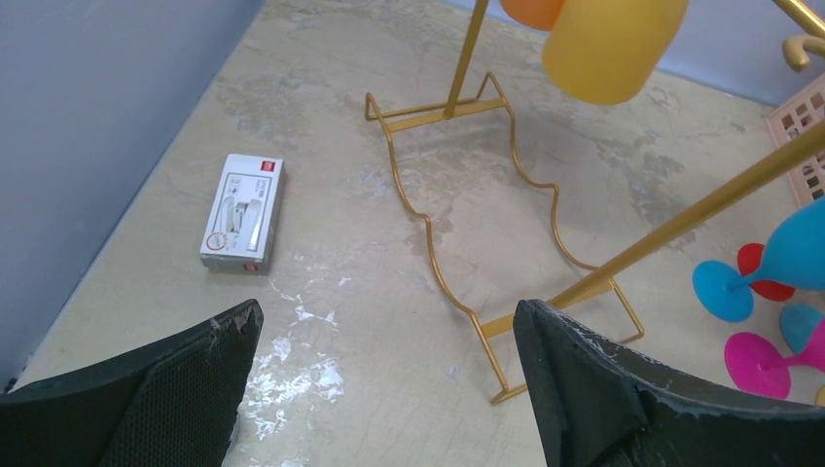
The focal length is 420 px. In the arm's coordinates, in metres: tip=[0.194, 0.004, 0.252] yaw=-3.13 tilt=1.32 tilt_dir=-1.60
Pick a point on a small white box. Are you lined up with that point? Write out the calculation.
Small white box: pixel (238, 237)
Going straight down, the gripper lands at: (362, 397)
Error right in the picture ≈ -0.119 m
Error up in the picture ≈ 0.125 m
Picture right, in the arm's axes = (cos(yaw), sin(yaw)) = (cos(-3.13), sin(-3.13)) = (-1.000, -0.012)
Picture up, in the arm's axes = (-sin(yaw), cos(yaw)) = (0.012, -1.000)
Move = error right × picture right + error up × picture up = -0.119 × (-1.000, -0.012) + 0.125 × (0.012, -1.000) = (0.120, -0.124) m
Goal = tip + move = (0.194, 0.004) + (0.120, -0.124) = (0.314, -0.120) m
Length of the move = √(0.120² + (-0.124)²) = 0.173 m
Lined up (within 0.02 m)? 0.173 ≥ 0.02, so no
